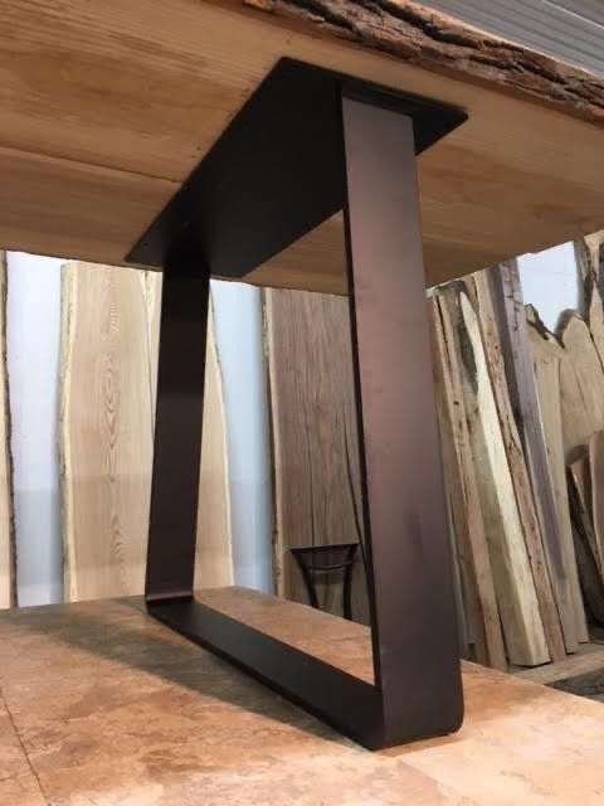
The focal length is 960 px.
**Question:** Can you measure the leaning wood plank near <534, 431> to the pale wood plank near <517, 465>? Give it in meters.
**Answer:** 0.29

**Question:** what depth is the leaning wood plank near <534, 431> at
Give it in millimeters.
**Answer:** 4323

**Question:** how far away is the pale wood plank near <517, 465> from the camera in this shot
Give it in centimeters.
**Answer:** 410

